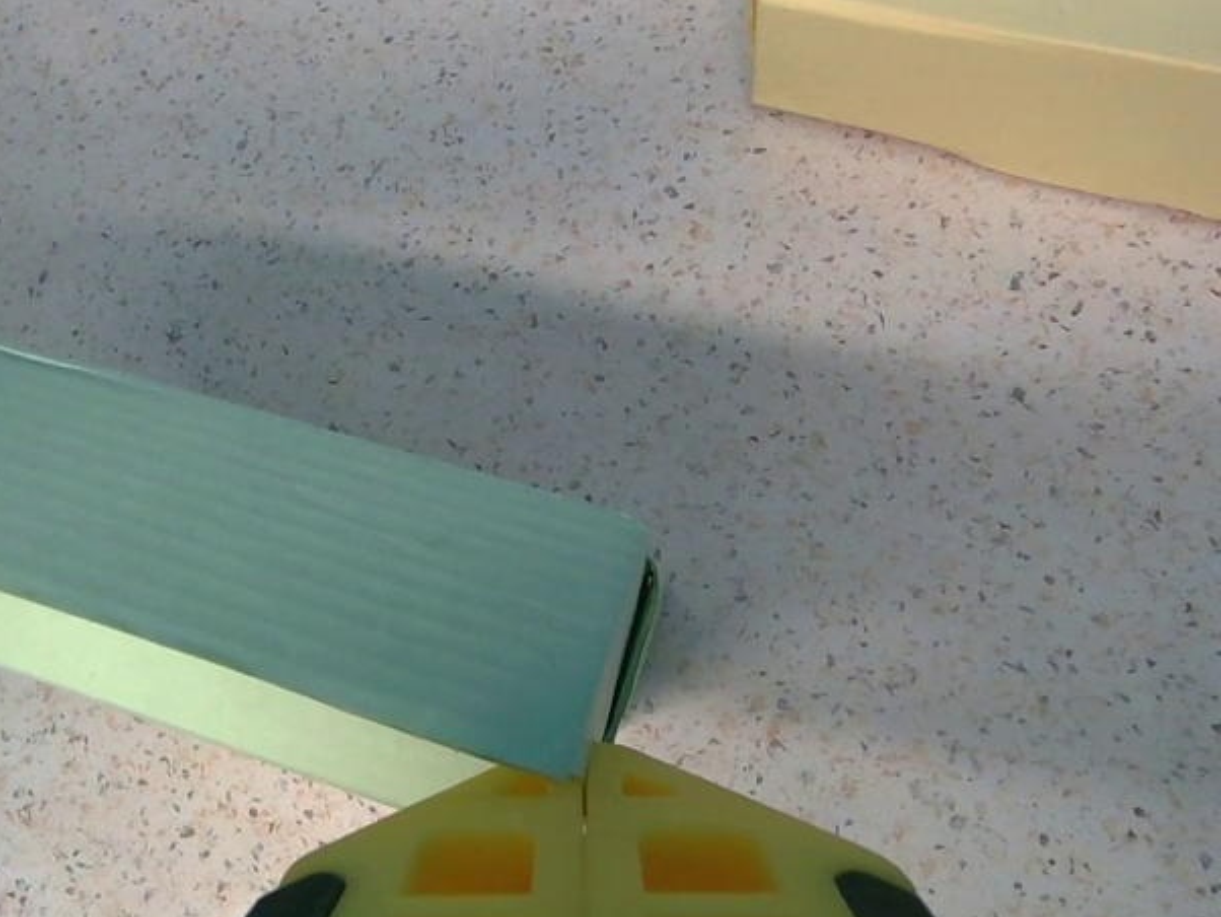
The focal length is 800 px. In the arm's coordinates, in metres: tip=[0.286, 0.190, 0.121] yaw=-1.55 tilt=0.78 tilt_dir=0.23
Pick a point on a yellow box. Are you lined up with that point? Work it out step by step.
Yellow box: pixel (1088, 94)
Where the gripper would land if it went straight down: (674, 759)
Offset right in the image ≈ 0.107 m
Offset up in the image ≈ 0.149 m
Image right, in the arm's axes = (cos(yaw), sin(yaw)) = (cos(-1.55), sin(-1.55)) = (0.021, -1.000)
Image up, in the arm's axes = (-sin(yaw), cos(yaw)) = (1.000, 0.021)
Move = offset right · image right + offset up · image up = 0.107 · (0.021, -1.000) + 0.149 · (1.000, 0.021) = (0.151, -0.104) m
New position = tip + move = (0.286, 0.190) + (0.151, -0.104) = (0.437, 0.086) m
Distance to move = √(0.151² + (-0.104)²) = 0.183 m
Lined up (within 0.02 m)? 0.183 ≥ 0.02, so no
